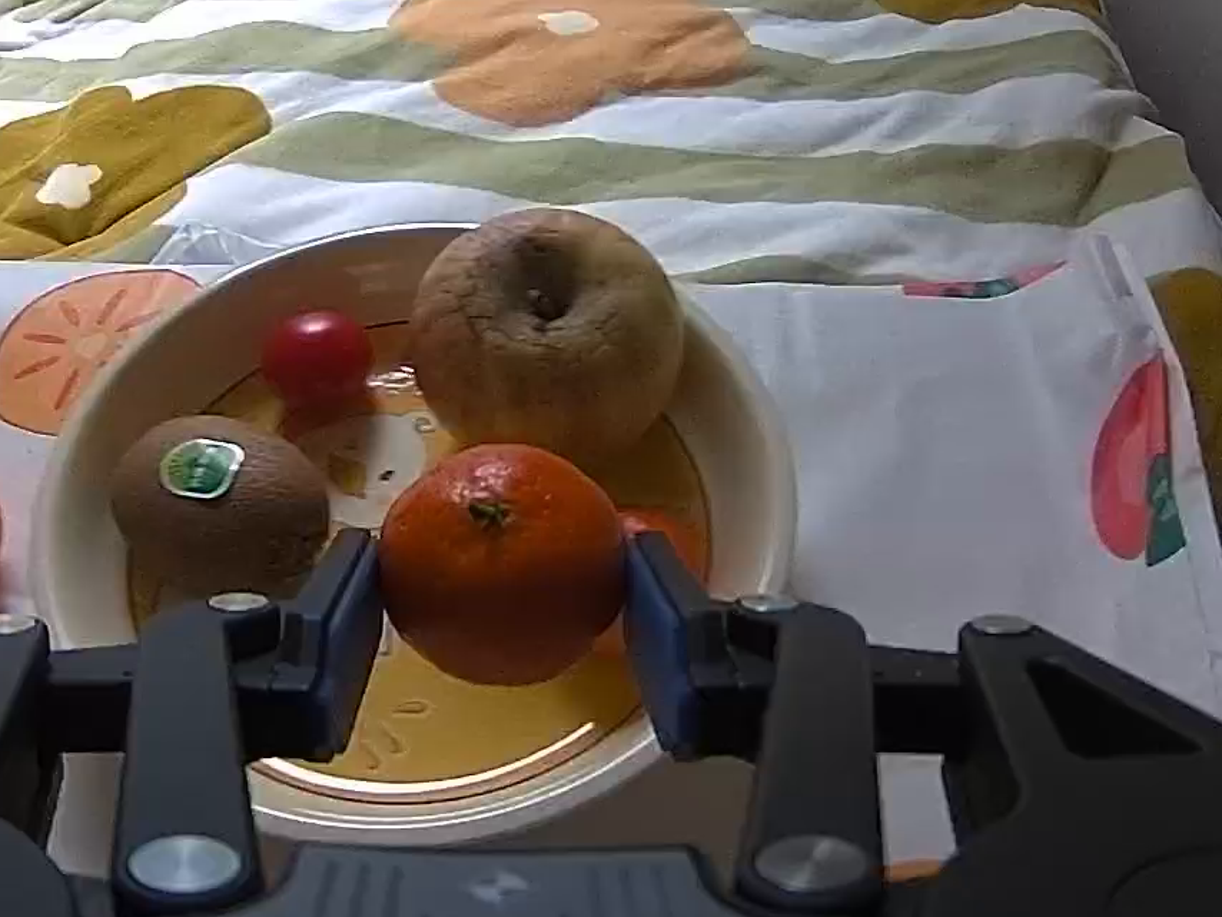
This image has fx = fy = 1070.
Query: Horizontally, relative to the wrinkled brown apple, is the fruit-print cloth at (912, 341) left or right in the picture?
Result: right
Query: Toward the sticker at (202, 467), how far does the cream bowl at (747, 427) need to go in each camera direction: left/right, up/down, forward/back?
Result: left: 14.2 cm, down: 0.8 cm, back: 1.7 cm
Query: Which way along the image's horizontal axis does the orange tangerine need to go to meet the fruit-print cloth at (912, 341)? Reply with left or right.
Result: right
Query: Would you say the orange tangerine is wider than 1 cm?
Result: yes
